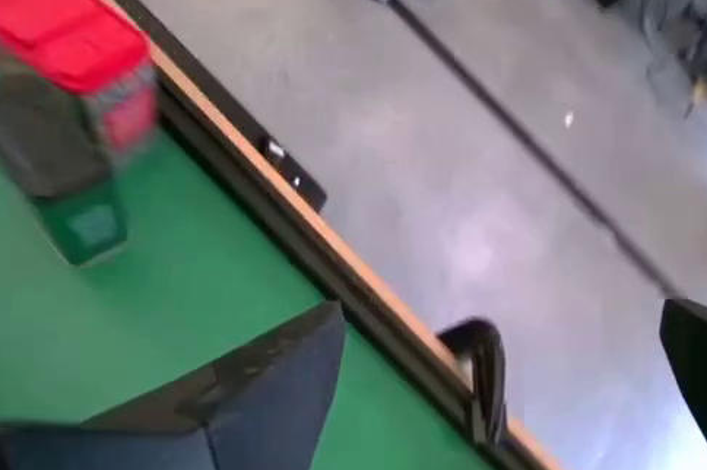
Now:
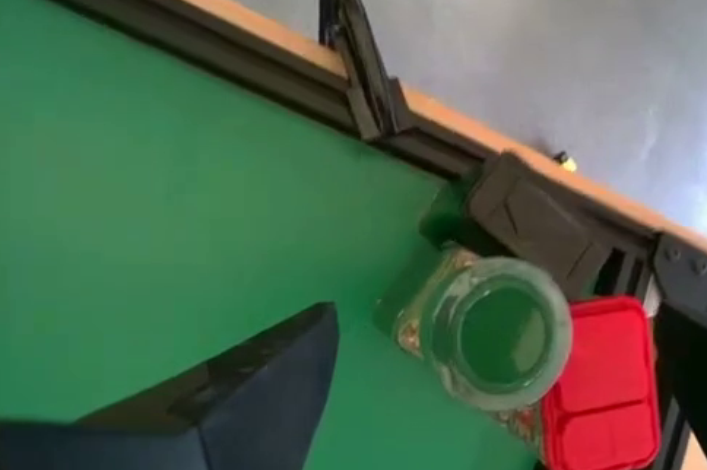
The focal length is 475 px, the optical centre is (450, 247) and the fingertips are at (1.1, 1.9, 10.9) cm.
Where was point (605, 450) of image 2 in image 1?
out of view
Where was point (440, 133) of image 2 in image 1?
[522, 452]
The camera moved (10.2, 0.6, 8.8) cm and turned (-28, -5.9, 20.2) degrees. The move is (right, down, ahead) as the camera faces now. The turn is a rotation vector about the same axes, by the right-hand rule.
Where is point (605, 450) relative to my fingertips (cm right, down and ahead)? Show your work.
Same point in image 1: out of view, so can't triangulate
Estimated depth: about 19.3 cm
Right of the camera = (x - centre x) * depth / focal length = (605 - 450) * 19.3 / 475 = 6.3 cm
Down from the camera = (y - centre y) * depth / focal length = (450 - 247) * 19.3 / 475 = 8.2 cm
Offset = (right, down, depth) - fingertips = (6.3, 8.2, 19.3) - (1.1, 1.9, 10.9) = (5.2, 6.3, 8.4) cm
Is that point where the fingertips would close? no
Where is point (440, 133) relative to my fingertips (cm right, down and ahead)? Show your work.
Same point in image 1: (522, 452)
Lens distortion: small
With the camera's turn undone = (522, 452) rotated by (28, 5.9, -20.2) degrees = (590, 171)
Shift in x = 590 - 440 = 150 px
Pixels from centre = 590 - 450 = 140 px
Depth = (focal length * move right - pixels from centre * move ahead) / shift = (475 * 10.2 - 140 * 8.8) / 150 = (4845 - 1232) / 150 = 3613 / 150 = 24.1 cm
Right of the camera = (x - centre x) * depth / focal length = (440 - 450) * 24.1 / 475 = -0.5 cm
Down from the camera = (y - centre y) * depth / focal length = (133 - 247) * 24.1 / 475 = -5.8 cm
Offset = (right, down, depth) - fingertips = (-0.5, -5.8, 24.1) - (1.1, 1.9, 10.9) = (-1.6, -7.7, 13.2) cm
Is that point where the fingertips would close? no
